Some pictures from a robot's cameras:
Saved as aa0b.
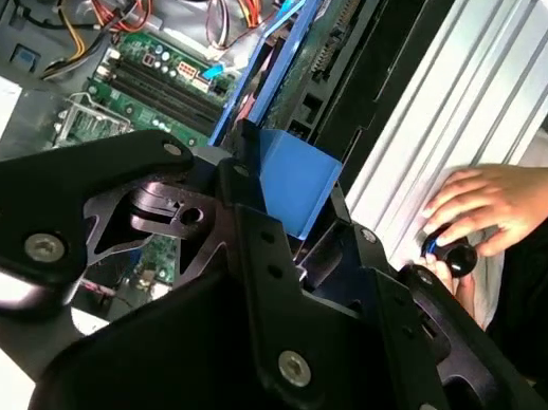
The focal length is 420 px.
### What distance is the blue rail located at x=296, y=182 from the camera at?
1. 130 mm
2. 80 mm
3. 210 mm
1

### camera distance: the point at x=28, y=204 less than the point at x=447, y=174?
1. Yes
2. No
1

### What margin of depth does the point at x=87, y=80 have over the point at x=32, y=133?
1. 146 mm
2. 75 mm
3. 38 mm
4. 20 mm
2

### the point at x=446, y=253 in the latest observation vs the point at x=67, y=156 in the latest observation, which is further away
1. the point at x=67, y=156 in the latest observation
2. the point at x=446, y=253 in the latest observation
2

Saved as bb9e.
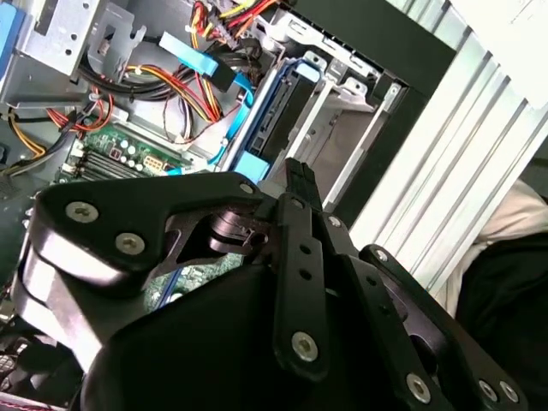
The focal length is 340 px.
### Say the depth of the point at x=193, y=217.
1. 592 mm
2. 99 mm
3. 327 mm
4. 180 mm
2

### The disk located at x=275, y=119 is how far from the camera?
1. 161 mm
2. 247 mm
2

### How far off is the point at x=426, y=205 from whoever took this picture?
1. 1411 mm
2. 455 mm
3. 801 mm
2

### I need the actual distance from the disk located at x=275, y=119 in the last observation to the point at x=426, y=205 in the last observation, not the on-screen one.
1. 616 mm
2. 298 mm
2

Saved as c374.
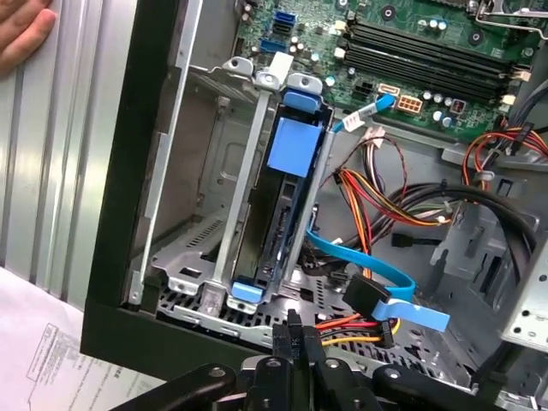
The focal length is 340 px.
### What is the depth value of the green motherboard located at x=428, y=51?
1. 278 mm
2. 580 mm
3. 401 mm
1

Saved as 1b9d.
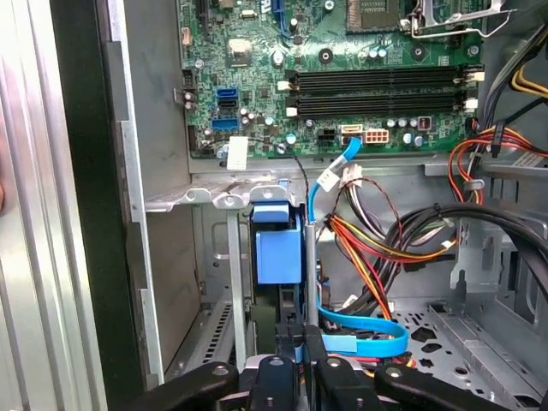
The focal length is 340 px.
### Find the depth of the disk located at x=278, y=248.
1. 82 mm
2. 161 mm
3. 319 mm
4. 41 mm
2

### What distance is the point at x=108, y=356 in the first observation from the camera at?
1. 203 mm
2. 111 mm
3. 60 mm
3

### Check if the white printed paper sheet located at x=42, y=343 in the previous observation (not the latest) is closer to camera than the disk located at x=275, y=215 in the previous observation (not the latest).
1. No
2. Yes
1

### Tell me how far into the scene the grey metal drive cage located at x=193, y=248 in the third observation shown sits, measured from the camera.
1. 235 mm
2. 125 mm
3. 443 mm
1

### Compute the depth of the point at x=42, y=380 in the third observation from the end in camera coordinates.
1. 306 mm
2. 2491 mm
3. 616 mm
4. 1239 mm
1

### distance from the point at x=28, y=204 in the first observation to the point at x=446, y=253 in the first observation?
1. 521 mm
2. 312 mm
1

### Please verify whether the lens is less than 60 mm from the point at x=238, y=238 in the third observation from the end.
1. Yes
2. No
2

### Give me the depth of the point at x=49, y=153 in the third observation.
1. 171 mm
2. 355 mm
2

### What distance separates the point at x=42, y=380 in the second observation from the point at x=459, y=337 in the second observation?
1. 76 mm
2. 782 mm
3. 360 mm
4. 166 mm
3

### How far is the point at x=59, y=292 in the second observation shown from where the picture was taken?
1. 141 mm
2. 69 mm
2

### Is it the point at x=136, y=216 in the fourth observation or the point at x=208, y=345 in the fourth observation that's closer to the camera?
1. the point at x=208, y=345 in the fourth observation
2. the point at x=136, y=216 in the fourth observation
2

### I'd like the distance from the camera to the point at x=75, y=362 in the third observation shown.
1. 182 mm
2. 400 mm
2

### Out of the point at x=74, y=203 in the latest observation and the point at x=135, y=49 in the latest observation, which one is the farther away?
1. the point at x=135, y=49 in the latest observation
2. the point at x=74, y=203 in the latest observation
2

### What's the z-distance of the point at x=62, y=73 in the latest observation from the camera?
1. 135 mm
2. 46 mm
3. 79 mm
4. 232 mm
1

